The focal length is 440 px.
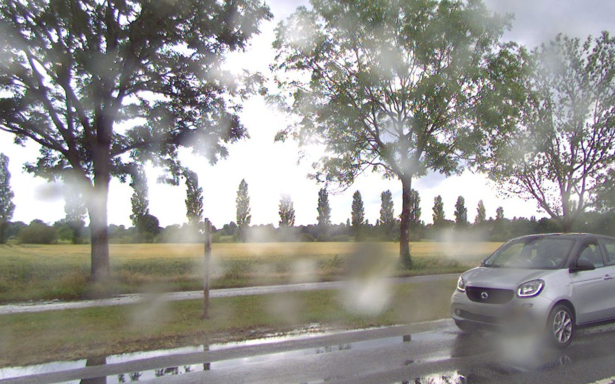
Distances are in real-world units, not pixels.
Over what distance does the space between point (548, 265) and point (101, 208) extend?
12222 millimetres

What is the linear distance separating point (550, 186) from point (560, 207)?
2.22m

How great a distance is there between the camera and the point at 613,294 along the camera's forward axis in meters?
6.71

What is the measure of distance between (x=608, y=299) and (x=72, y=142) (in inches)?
583

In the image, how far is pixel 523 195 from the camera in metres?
31.3

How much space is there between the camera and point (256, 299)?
10153mm

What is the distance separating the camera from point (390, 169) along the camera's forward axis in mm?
26662

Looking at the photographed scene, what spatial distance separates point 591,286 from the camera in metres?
6.43

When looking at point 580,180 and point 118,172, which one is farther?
point 580,180

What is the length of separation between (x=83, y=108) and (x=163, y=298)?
746 cm

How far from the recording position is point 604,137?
26.6 meters

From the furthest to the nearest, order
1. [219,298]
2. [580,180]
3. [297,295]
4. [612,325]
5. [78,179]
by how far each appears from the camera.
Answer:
[580,180] → [78,179] → [297,295] → [219,298] → [612,325]

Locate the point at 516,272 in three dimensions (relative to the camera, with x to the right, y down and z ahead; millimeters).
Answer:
(3178, 1178, 6702)

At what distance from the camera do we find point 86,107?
46.6 feet

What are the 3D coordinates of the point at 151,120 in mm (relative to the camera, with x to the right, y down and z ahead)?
(-5589, -2442, 15965)

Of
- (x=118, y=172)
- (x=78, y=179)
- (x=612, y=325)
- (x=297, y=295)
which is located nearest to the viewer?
(x=612, y=325)

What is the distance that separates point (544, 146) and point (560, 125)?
2.98 m

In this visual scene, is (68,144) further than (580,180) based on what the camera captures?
No

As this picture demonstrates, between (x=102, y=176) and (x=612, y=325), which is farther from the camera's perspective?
(x=102, y=176)

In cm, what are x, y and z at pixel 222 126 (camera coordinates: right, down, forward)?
(-281, -208, 1475)

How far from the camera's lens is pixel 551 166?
31.4m

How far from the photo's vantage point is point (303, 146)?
19.8m

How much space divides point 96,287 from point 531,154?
23.6 meters
